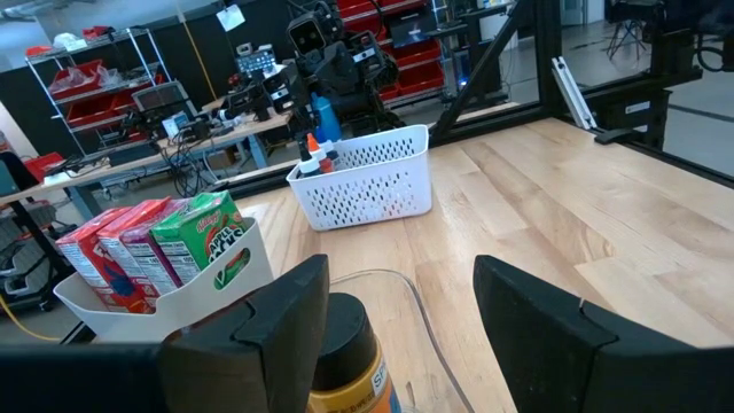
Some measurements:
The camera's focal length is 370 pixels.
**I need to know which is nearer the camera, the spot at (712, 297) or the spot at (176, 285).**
The spot at (712, 297).

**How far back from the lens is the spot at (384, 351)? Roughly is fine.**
0.31m.

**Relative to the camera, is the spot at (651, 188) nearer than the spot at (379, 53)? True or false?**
True.

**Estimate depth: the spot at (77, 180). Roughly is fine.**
2.11m.

